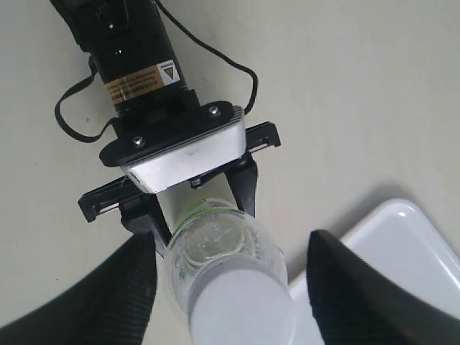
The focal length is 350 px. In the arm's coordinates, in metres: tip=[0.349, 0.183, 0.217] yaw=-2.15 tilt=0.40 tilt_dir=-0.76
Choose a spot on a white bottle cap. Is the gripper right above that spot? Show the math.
White bottle cap: at (245, 313)
Where the gripper would land: (221, 231)
Error right in the picture ≈ 0.006 m
Error up in the picture ≈ -0.021 m
Picture right, in the arm's axes = (cos(yaw), sin(yaw)) = (cos(-2.15), sin(-2.15)) = (-0.547, -0.837)
Picture up, in the arm's axes = (-sin(yaw), cos(yaw)) = (0.837, -0.547)
Move = error right · picture right + error up · picture up = 0.006 · (-0.547, -0.837) + (-0.021) · (0.837, -0.547) = (-0.021, 0.006) m
Goal = tip + move = (0.349, 0.183) + (-0.021, 0.006) = (0.328, 0.189) m
Length of the move = √((-0.021)² + 0.006²) = 0.022 m
Lined up (within 0.02 m)? 0.022 ≥ 0.02, so no
